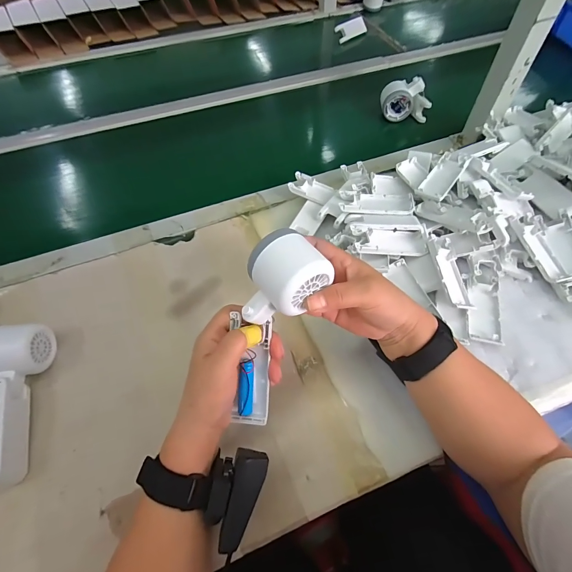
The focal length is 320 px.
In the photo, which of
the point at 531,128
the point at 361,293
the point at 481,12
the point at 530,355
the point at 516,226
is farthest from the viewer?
the point at 481,12

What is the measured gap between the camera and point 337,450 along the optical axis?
13.43 inches

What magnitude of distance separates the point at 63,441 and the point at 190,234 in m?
0.303

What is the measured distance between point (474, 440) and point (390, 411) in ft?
0.267

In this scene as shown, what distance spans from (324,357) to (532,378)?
0.240 metres

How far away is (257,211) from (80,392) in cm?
33.7

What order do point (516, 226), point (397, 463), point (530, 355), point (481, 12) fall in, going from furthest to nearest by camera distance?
point (481, 12) → point (516, 226) → point (530, 355) → point (397, 463)

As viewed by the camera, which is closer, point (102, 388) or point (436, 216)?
point (102, 388)

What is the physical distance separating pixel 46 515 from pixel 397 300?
390 millimetres

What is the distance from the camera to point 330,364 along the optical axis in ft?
1.277

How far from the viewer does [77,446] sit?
347 mm

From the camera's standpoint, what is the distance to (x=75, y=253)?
1.586 ft

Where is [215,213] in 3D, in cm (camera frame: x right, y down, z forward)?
(-11.2, -11.5, 51.7)

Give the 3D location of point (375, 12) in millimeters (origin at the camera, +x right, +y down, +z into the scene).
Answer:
(252, -771, 909)

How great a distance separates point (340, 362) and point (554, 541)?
22.4 cm

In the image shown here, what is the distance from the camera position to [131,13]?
85.4 centimetres

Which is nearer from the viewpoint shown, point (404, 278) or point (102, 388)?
point (102, 388)

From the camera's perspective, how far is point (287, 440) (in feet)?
1.144

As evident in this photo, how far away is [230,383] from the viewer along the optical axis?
0.904ft

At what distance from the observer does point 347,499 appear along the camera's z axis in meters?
0.322

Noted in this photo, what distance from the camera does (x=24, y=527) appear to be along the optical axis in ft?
1.019

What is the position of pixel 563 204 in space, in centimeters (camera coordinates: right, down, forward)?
(39.3, -11.5, 45.2)

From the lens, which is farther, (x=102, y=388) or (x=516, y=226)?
(x=516, y=226)
